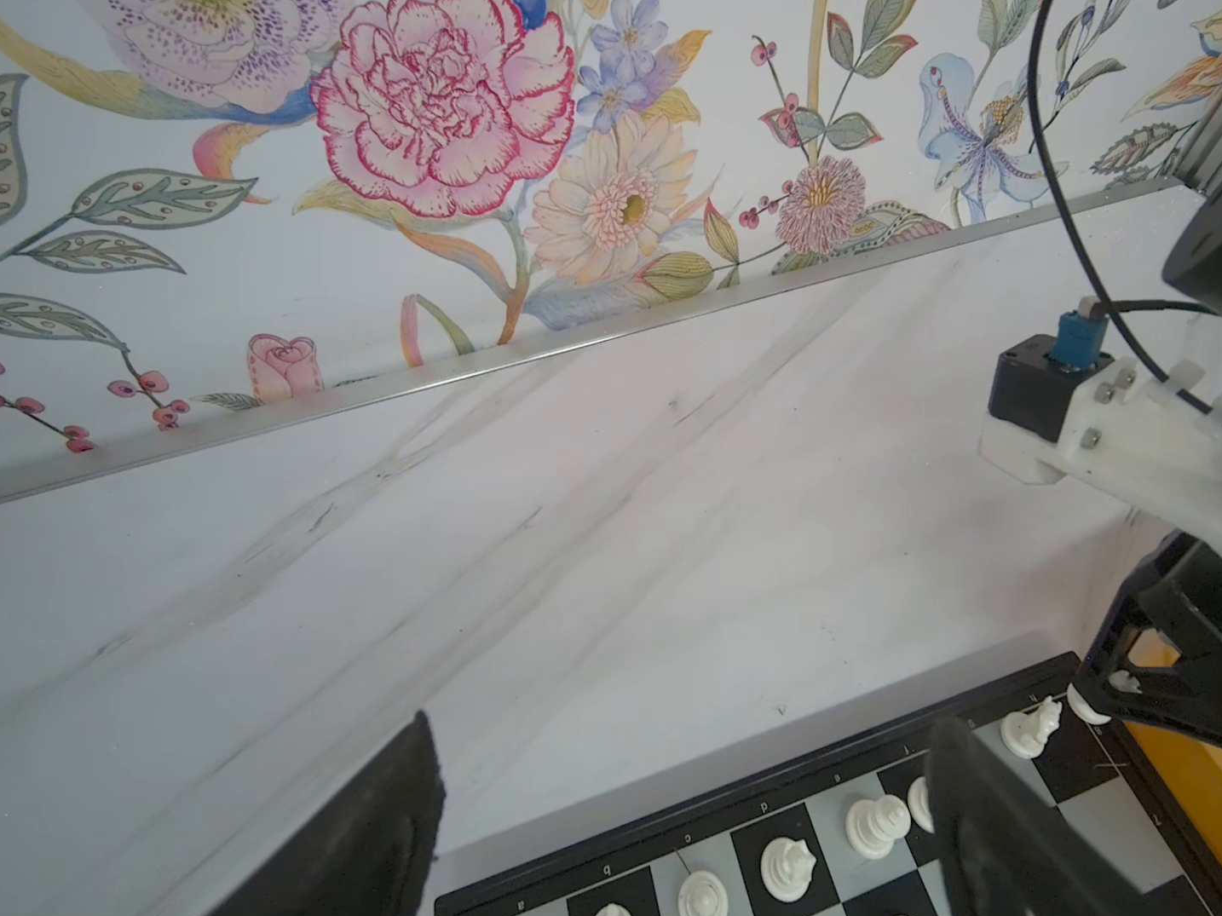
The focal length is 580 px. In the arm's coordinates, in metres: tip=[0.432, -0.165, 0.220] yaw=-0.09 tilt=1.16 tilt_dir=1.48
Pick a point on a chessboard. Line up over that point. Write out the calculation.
Chessboard: pixel (531, 908)
Spot straight below the gripper: (677, 871)
Error right in the image ≈ -0.058 m
Error up in the image ≈ -0.010 m
Image right, in the arm's axes = (cos(yaw), sin(yaw)) = (cos(-0.09), sin(-0.09)) = (0.996, -0.090)
Image up, in the arm's axes = (-sin(yaw), cos(yaw)) = (0.090, 0.996)
Move = error right * image right + error up * image up = -0.058 * (0.996, -0.090) + (-0.010) * (0.090, 0.996) = (-0.059, -0.005) m
Target = tip + move = (0.432, -0.165) + (-0.059, -0.005) = (0.373, -0.170) m
Length of the move = sqrt((-0.059)^2 + (-0.005)^2) = 0.059 m
Lined up to begin with (within 0.02 m)? 0.059 >= 0.02, so no
